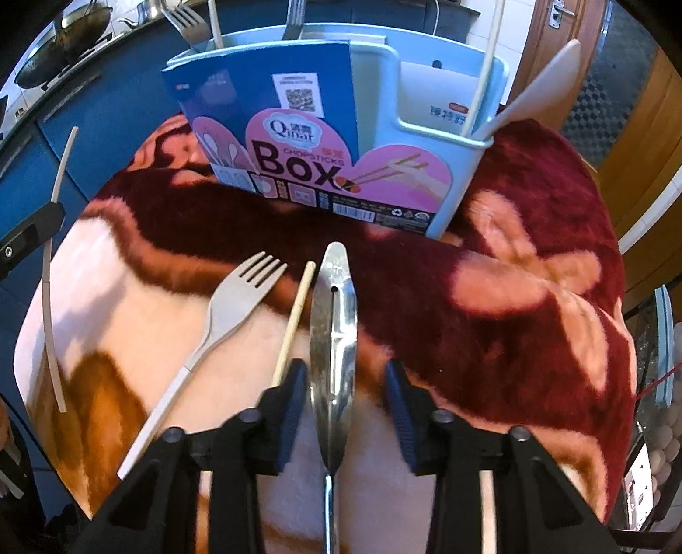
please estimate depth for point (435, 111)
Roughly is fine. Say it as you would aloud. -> Fourteen centimetres
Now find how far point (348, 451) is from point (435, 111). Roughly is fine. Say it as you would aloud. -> Nineteen centimetres
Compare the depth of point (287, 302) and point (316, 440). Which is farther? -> Point (287, 302)
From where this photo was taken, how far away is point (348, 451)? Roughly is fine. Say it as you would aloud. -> Ten centimetres
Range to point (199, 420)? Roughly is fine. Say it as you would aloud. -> Eleven centimetres
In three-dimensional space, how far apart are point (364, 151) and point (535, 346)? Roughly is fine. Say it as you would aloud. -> Fourteen centimetres
